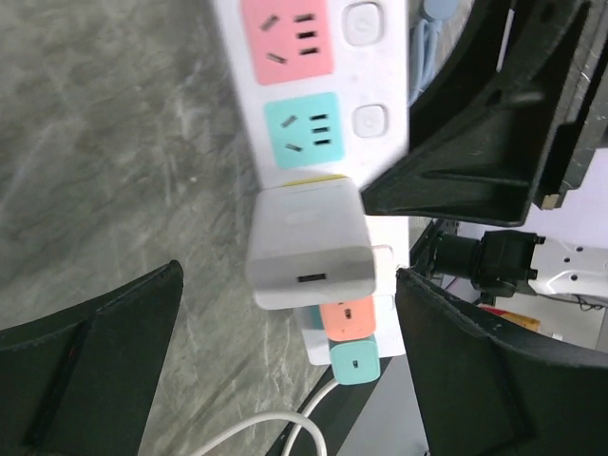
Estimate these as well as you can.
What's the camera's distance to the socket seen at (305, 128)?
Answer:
17 centimetres.
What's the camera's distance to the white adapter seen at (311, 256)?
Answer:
15 centimetres.
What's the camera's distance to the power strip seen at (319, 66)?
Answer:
16 centimetres.
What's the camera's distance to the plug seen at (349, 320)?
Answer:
19 centimetres.
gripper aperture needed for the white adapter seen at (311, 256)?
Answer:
5 centimetres.
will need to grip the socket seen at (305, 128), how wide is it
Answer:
3 centimetres.
